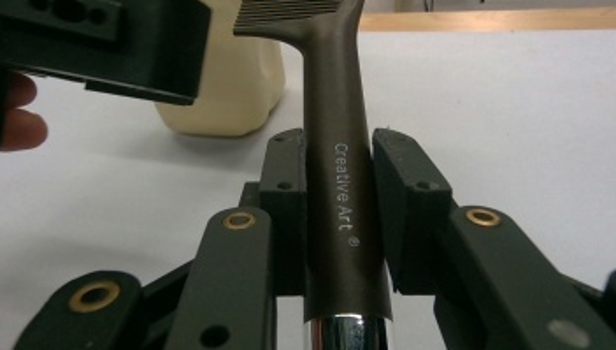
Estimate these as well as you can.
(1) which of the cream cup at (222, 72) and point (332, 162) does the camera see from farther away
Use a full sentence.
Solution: In terms of distance to the camera, between the cream cup at (222, 72) and point (332, 162) the larger belongs to the cream cup at (222, 72).
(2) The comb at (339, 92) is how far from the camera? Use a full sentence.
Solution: The photo places the comb at (339, 92) at a depth of 99 mm.
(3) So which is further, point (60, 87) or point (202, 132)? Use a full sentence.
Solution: In terms of distance to the camera, between point (60, 87) and point (202, 132) the larger belongs to point (60, 87).
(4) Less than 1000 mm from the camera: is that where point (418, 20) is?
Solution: yes
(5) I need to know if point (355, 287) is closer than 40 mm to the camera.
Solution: no
